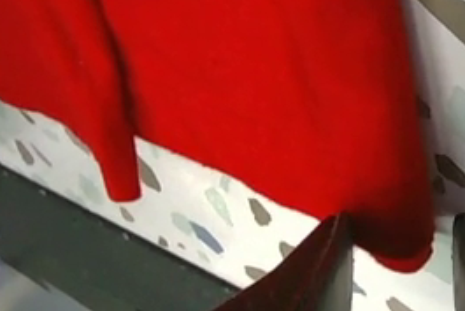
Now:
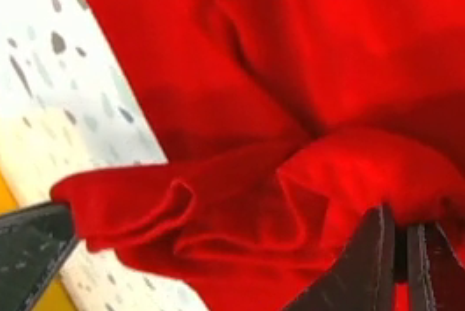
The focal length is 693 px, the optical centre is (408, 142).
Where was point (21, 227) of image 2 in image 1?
moved
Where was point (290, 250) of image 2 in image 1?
out of view
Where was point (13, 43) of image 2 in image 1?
out of view
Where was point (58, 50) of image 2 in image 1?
out of view
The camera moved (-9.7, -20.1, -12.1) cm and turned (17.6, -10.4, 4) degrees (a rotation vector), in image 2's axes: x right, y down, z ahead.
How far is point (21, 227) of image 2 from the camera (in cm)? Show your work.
In image 1: it moved, so can't triangulate
Depth by eye ≈ 24.7 cm
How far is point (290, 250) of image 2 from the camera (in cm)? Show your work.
In image 1: out of view, so can't triangulate
Depth by eye ≈ 21.1 cm
